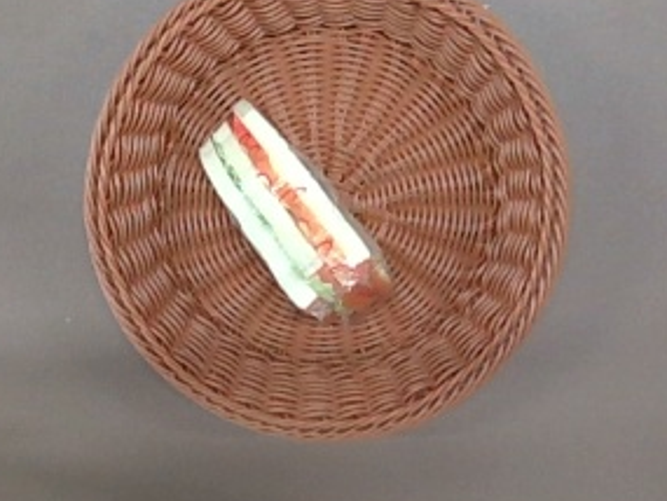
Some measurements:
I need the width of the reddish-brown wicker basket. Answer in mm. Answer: 291 millimetres
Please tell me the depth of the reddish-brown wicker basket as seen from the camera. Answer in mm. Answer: 572 millimetres
